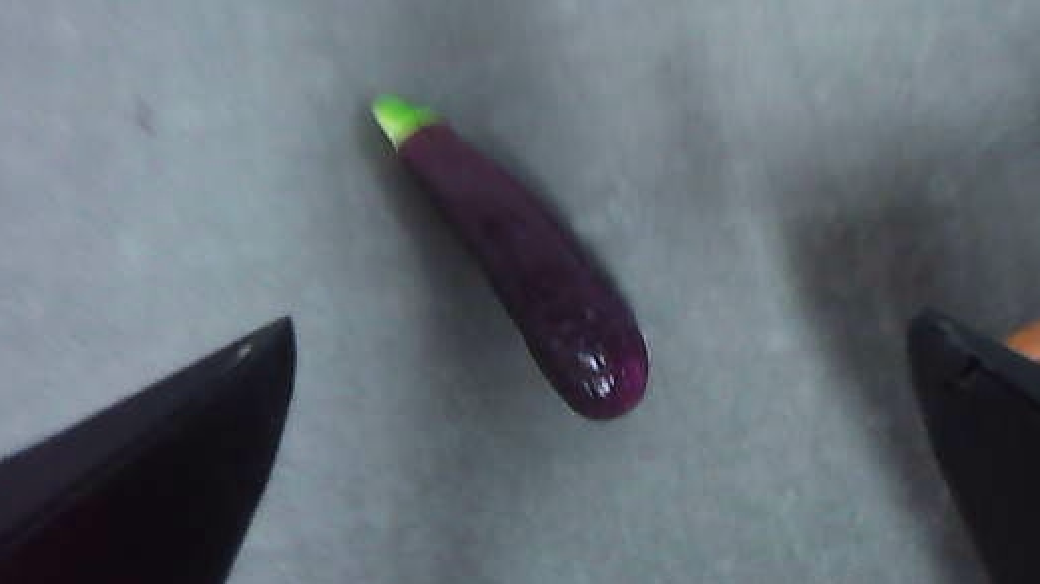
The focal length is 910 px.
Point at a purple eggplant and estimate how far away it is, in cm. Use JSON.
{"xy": [575, 320], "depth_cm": 35.9}
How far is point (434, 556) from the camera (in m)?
0.36
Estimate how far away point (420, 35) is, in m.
0.44
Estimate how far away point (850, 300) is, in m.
0.41
